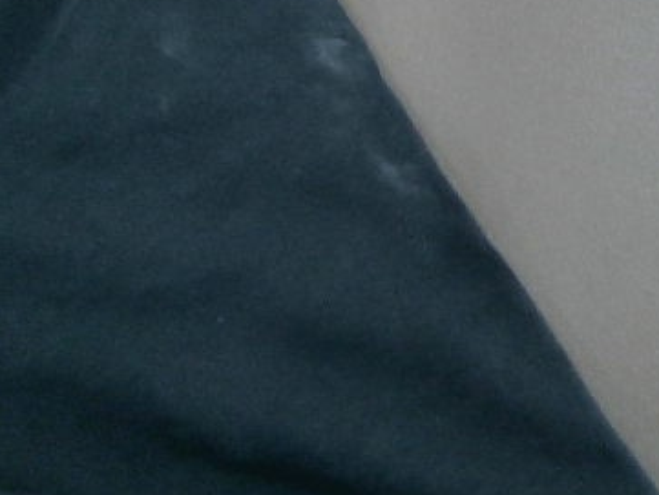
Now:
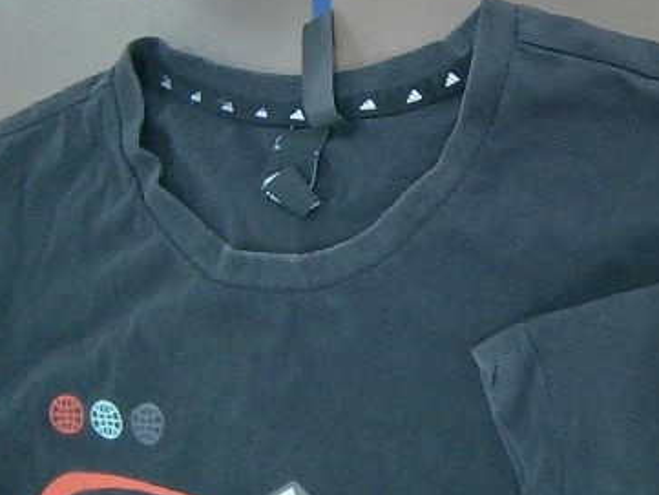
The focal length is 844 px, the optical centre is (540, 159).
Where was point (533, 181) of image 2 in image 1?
out of view
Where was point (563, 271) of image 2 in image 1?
out of view
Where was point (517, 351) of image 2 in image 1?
out of view
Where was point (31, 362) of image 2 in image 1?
out of view
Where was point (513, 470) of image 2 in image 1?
out of view
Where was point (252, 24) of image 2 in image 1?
out of view
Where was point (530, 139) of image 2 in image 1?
out of view
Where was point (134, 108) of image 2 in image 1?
out of view
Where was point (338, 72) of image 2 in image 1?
out of view
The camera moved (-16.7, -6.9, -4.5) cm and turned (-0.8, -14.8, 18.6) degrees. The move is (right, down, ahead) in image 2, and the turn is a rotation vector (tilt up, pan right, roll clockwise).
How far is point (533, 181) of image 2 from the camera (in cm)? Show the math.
Same point in image 1: out of view, so can't triangulate
Estimated depth ≈ 31.8 cm
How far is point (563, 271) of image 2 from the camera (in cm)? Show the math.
Same point in image 1: out of view, so can't triangulate
Estimated depth ≈ 30.7 cm
